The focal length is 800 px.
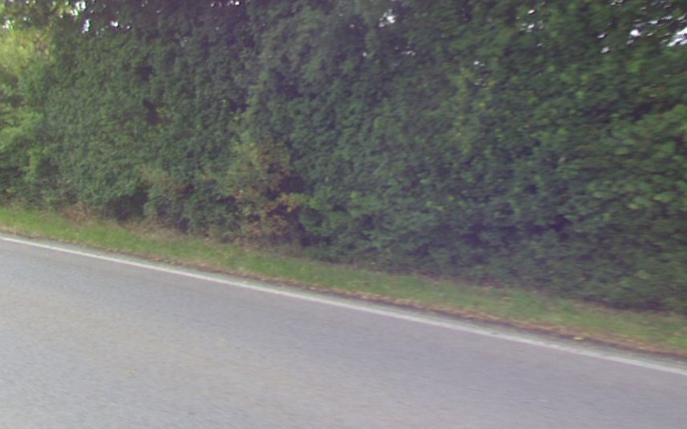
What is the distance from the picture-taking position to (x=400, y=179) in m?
8.80

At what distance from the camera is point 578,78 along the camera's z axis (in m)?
7.38

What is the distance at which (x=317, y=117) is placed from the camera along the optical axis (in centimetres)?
956

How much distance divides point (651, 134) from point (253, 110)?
5126 mm

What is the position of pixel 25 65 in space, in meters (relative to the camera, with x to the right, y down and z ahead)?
(-5.79, -2.61, 14.08)

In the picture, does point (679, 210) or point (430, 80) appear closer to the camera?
point (679, 210)

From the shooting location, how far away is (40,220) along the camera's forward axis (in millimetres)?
12041

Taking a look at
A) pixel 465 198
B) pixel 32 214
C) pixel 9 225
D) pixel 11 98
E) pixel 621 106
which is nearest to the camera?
pixel 621 106

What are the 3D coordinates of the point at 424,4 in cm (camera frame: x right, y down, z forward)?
(86, -215, 823)

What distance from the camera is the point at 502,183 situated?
26.9ft

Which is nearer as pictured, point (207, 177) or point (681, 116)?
point (681, 116)

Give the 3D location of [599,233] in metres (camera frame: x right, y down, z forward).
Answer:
(2.38, 0.16, 7.61)

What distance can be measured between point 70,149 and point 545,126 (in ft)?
27.3

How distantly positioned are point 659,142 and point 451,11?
240cm

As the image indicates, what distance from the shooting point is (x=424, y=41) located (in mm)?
8447

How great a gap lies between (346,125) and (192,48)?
2970mm

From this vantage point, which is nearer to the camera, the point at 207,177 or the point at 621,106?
the point at 621,106

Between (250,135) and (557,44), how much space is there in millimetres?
4223

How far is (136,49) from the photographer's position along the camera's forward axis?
11603 mm

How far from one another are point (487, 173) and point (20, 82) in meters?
9.51

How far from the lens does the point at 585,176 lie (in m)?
7.52

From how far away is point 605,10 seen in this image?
7.06 meters

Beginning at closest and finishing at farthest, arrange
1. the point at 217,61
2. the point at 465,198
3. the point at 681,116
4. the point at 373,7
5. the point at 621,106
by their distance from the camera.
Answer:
the point at 681,116
the point at 621,106
the point at 373,7
the point at 465,198
the point at 217,61
